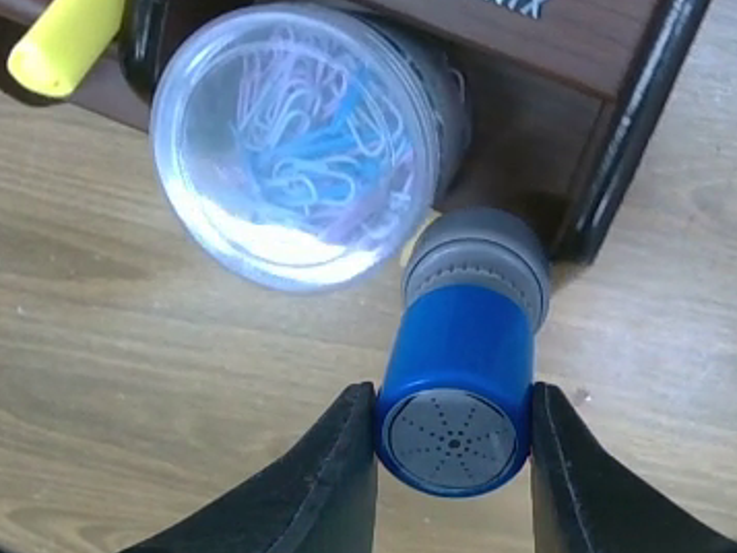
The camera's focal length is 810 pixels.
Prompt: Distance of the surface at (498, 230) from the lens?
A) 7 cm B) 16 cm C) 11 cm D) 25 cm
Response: B) 16 cm

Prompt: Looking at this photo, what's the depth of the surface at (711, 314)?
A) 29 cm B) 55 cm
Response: A) 29 cm

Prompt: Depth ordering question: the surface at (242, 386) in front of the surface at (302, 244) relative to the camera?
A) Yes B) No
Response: B) No

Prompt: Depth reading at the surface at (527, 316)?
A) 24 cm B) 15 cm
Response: B) 15 cm

